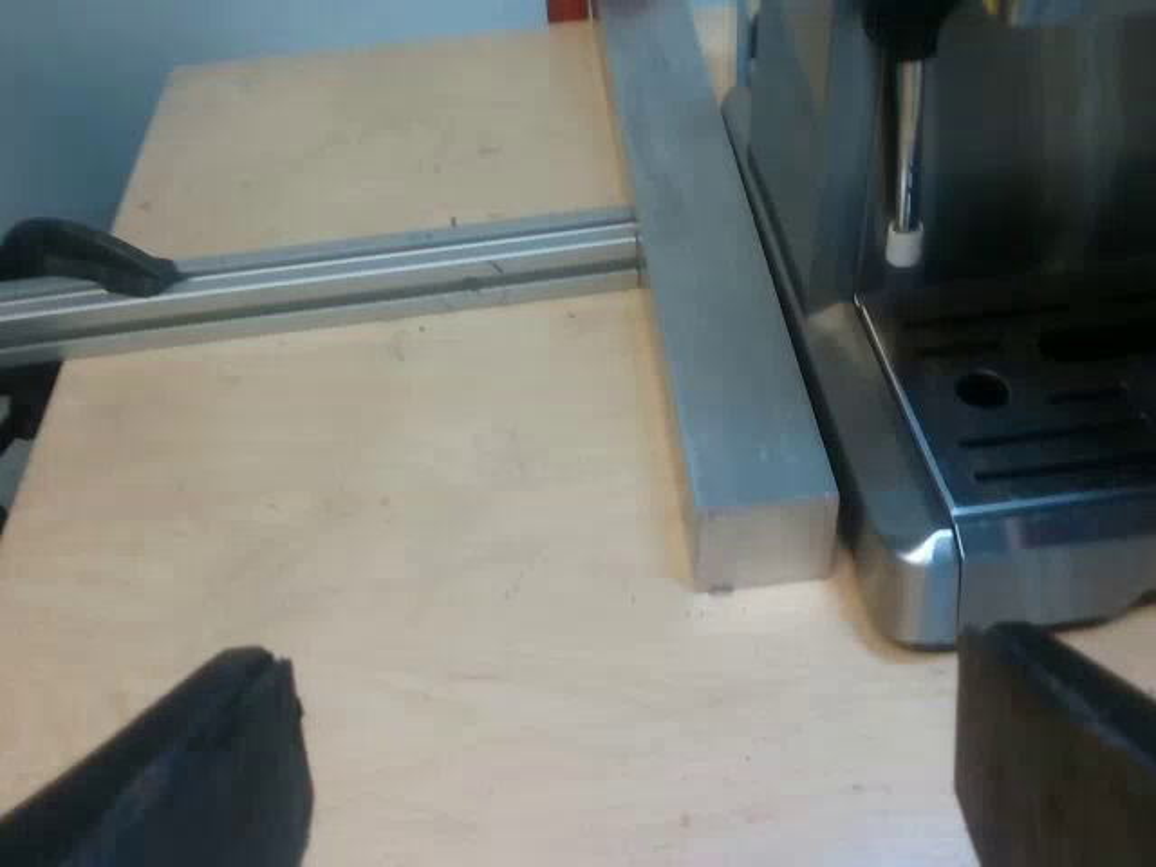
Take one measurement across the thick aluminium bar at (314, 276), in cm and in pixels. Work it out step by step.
Actual size: about 4.0 cm
Opposite edges: (311, 246), (321, 325)
Apparent size = sqrt((321 - 311)^2 + (325 - 246)^2) = 80 px
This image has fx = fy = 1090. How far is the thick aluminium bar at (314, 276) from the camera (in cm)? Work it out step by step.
Distance = focal length * actual size / apparent size = 1090 * 4.0 / 80 = 54.5 cm
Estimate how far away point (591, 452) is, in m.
0.47
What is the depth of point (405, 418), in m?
0.50
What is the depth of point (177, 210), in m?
0.62
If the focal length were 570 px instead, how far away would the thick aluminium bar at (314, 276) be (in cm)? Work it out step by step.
Distance = focal length * actual size / apparent size = 570 * 4.0 / 80 = 28.5 cm
